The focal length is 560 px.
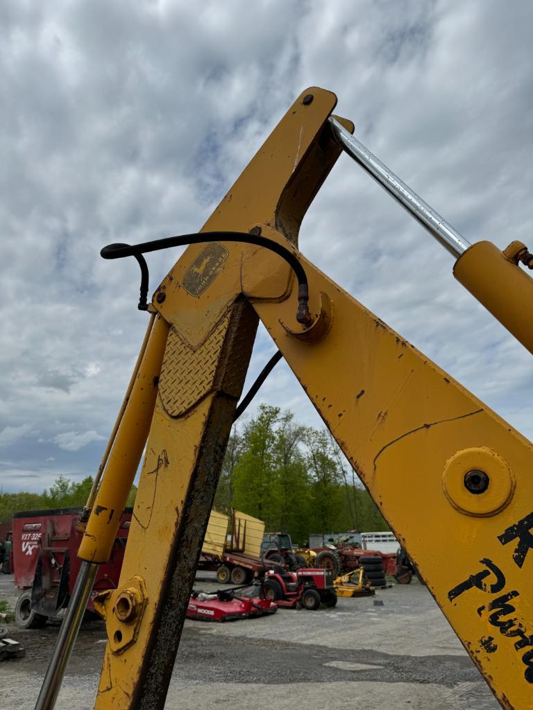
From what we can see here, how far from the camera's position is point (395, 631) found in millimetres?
9820

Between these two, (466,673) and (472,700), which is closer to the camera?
(472,700)

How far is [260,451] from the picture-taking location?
1085 inches

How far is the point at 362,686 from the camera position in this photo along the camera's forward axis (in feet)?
19.9

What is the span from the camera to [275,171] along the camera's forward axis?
7.48 feet

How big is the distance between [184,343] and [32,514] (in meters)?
9.39

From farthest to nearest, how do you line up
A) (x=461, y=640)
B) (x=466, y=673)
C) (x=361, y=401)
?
(x=466, y=673)
(x=361, y=401)
(x=461, y=640)

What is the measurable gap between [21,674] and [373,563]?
13.9m

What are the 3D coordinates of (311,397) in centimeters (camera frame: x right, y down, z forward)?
(15, 14, 183)

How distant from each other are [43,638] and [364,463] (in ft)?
29.7

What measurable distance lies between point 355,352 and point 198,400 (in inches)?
25.5

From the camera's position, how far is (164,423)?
2172 millimetres

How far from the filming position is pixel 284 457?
3453 cm

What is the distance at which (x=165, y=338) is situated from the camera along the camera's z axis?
2.38m

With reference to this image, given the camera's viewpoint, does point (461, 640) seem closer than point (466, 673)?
Yes

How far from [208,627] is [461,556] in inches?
389

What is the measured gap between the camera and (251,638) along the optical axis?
356 inches

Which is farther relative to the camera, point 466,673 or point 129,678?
point 466,673

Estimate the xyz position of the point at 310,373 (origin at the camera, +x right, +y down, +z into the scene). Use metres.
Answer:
(0.15, 0.06, 1.86)

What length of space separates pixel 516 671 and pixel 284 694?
17.1ft

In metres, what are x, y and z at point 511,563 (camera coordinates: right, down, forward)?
(0.59, 0.50, 1.35)

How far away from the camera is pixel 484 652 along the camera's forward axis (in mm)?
1329

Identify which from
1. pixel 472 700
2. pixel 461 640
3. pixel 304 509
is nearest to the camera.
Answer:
pixel 461 640
